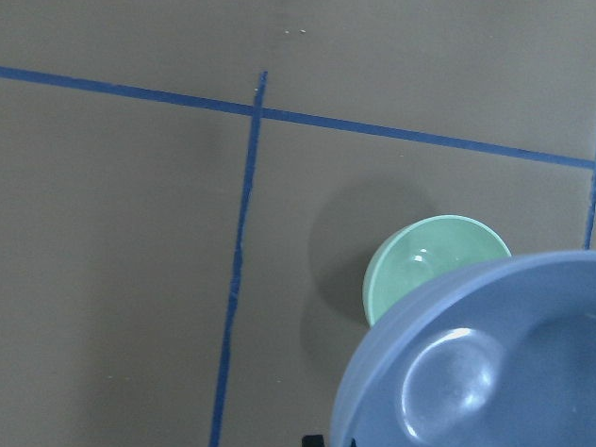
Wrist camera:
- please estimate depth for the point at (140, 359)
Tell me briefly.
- I'd say 414 mm.
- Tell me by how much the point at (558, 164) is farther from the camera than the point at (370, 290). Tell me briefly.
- The point at (558, 164) is farther by 91 mm.
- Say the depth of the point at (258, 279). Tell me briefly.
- The point at (258, 279) sits about 432 mm away.
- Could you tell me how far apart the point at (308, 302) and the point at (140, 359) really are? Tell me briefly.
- Looks like 171 mm.
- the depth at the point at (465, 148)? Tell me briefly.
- Maybe 470 mm.
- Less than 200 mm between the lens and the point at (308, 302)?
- Nope
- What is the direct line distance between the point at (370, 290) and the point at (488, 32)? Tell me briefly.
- About 305 mm.
